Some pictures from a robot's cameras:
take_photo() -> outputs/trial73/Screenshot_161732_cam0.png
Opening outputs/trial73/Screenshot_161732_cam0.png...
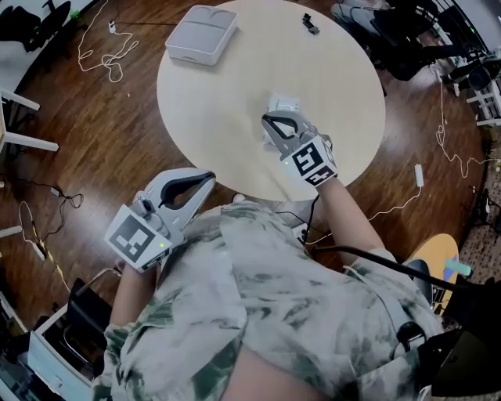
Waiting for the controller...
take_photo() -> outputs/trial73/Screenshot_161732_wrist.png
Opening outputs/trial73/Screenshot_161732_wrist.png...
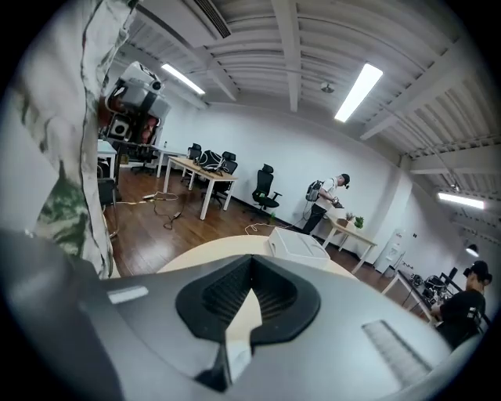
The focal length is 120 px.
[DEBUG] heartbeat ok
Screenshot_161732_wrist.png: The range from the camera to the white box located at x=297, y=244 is 0.5 m.
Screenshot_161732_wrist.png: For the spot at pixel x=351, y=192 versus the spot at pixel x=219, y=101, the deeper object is the spot at pixel x=219, y=101.
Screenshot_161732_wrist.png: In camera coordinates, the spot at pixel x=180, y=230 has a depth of 1.4 m.
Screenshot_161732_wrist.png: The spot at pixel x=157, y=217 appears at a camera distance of 1.4 m.
